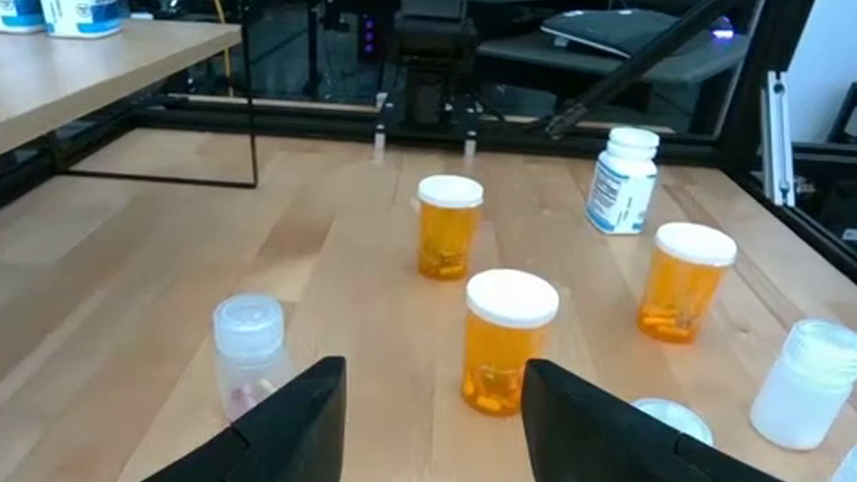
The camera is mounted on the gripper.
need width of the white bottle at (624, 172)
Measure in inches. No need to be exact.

2 inches.

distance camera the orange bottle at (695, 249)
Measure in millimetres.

344 millimetres.

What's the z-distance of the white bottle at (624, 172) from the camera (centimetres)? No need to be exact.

49 centimetres.

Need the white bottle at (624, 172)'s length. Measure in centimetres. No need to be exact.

9 centimetres.

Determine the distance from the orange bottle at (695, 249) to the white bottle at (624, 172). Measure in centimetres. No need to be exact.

16 centimetres.

